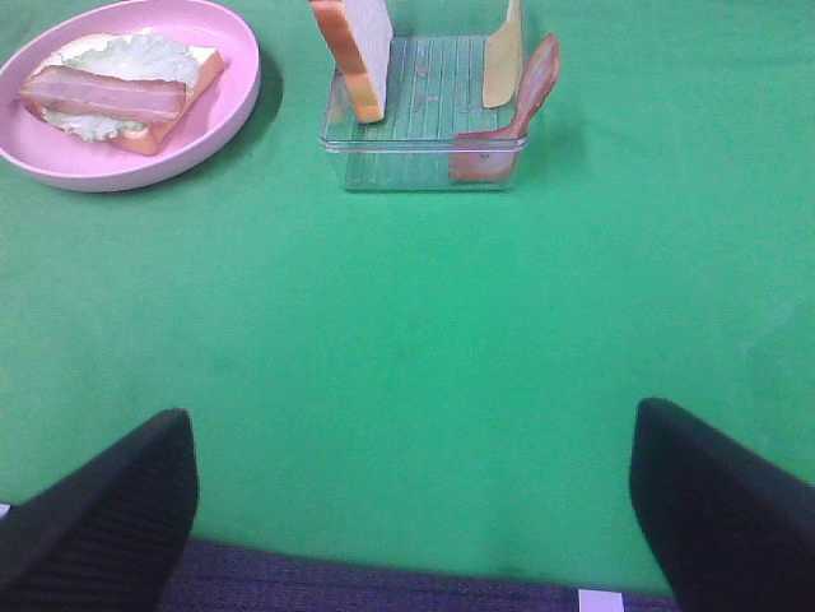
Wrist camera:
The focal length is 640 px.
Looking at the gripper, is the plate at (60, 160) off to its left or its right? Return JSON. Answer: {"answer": "left"}
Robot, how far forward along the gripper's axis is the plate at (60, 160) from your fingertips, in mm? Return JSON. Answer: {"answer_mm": 372}
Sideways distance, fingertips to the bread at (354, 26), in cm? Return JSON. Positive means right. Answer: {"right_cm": -3}
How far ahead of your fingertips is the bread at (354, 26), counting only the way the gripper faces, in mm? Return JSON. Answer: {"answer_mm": 349}
